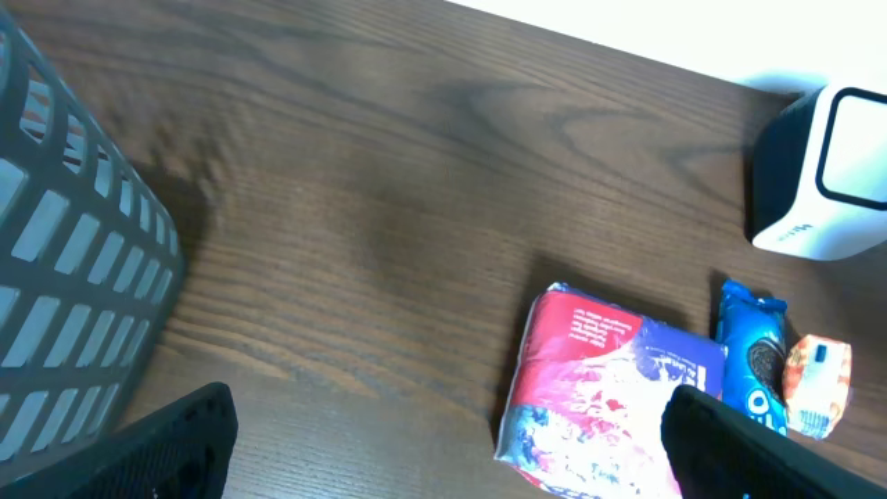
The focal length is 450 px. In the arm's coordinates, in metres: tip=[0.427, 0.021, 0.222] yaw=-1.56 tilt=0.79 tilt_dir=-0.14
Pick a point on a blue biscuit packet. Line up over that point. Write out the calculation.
Blue biscuit packet: at (753, 316)
Spot straight below the gripper: (392, 401)
Error right in the picture ≈ 0.266 m
Error up in the picture ≈ 0.063 m
Picture right, in the arm's axes = (cos(yaw), sin(yaw)) = (cos(-1.56), sin(-1.56)) = (0.011, -1.000)
Picture up, in the arm's axes = (-sin(yaw), cos(yaw)) = (1.000, 0.011)
Move = error right * picture right + error up * picture up = 0.266 * (0.011, -1.000) + 0.063 * (1.000, 0.011) = (0.066, -0.265) m
New position = tip + move = (0.427, 0.021) + (0.066, -0.265) = (0.493, -0.244) m
Distance to move = sqrt(0.066^2 + (-0.265)^2) = 0.273 m
Lined up before the move (within 0.02 m)? 0.273 >= 0.02, so no
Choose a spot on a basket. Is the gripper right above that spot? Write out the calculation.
Basket: at (90, 255)
Spot straight below the gripper: (392, 401)
Error right in the picture ≈ -0.159 m
Error up in the picture ≈ 0.068 m
Picture right, in the arm's axes = (cos(yaw), sin(yaw)) = (cos(-1.56), sin(-1.56)) = (0.011, -1.000)
Picture up, in the arm's axes = (-sin(yaw), cos(yaw)) = (1.000, 0.011)
Move = error right * picture right + error up * picture up = -0.159 * (0.011, -1.000) + 0.068 * (1.000, 0.011) = (0.066, 0.160) m
New position = tip + move = (0.427, 0.021) + (0.066, 0.160) = (0.493, 0.181) m
Distance to move = sqrt(0.066^2 + 0.160^2) = 0.173 m
Lined up (within 0.02 m)? 0.173 >= 0.02, so no
